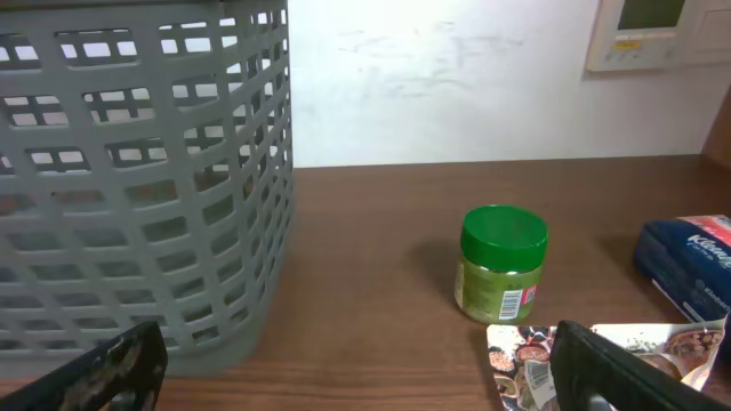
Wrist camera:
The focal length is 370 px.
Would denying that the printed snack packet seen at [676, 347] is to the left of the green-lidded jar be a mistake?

no

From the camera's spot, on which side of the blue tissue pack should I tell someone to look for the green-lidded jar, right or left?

left

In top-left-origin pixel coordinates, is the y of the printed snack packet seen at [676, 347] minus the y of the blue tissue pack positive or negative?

positive

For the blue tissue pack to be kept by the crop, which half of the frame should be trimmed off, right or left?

left

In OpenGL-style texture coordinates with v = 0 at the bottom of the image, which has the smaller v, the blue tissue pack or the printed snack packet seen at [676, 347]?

the printed snack packet

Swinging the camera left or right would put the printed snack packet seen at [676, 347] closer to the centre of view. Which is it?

right

